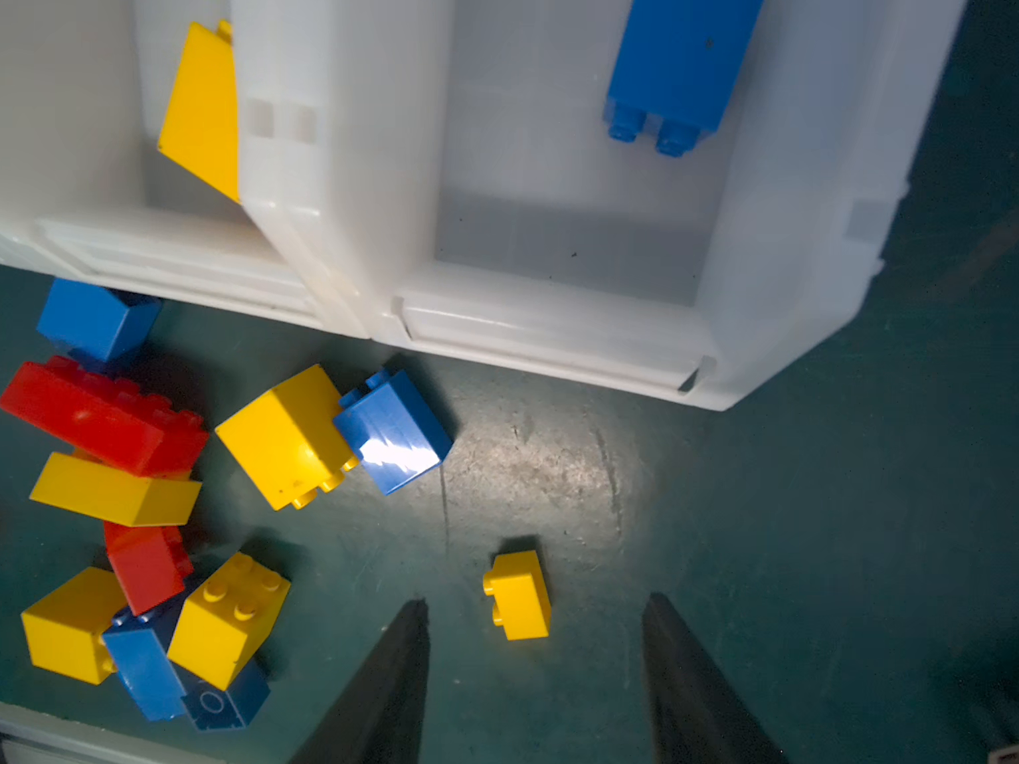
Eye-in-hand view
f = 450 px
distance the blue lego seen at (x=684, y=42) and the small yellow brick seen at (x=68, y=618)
about 34.4 cm

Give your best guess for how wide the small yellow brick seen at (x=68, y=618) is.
about 4.1 cm

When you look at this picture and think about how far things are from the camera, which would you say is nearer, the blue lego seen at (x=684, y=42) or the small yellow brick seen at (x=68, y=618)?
the blue lego

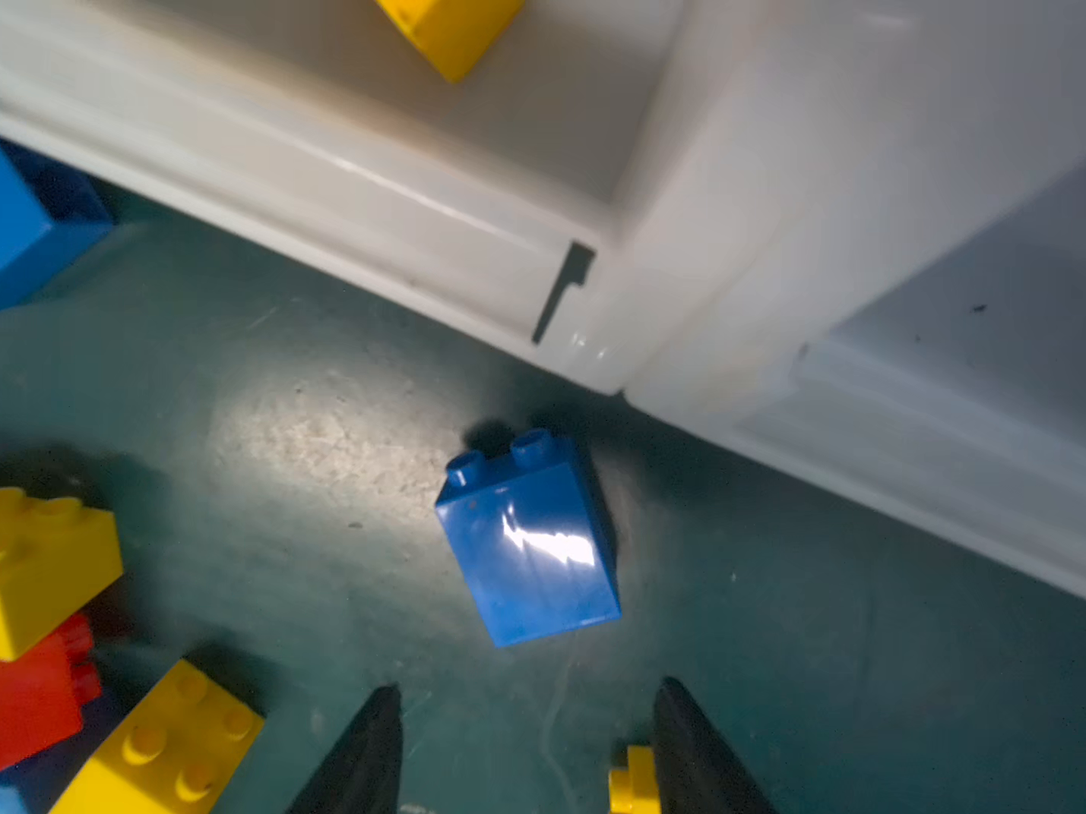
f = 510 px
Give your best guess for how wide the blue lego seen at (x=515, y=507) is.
about 3.2 cm

